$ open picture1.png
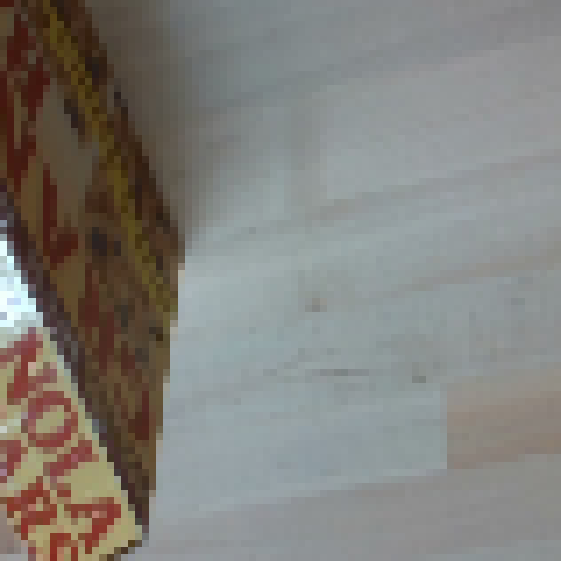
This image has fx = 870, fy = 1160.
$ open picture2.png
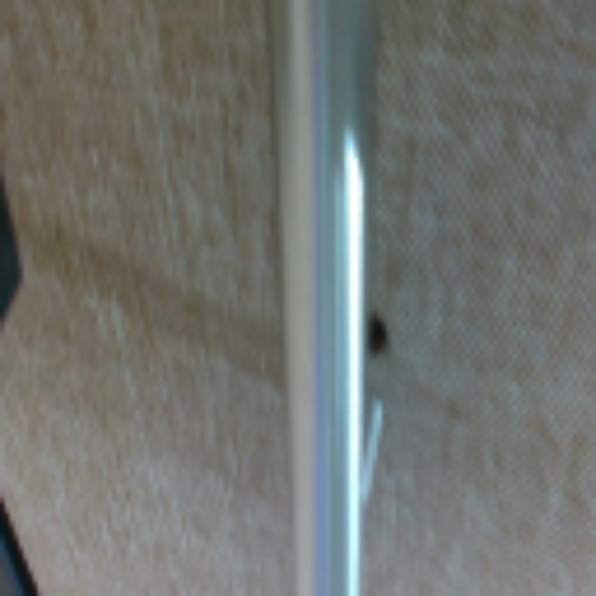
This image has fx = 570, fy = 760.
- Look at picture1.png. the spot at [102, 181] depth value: 12.2 inches.
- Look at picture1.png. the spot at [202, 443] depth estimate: 16.1 inches.
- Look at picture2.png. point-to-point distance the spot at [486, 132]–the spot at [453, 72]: 0.3 inches.
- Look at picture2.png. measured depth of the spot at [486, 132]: 3.2 inches.
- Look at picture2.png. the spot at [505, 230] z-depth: 3.4 inches.
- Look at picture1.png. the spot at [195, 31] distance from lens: 13.5 inches.
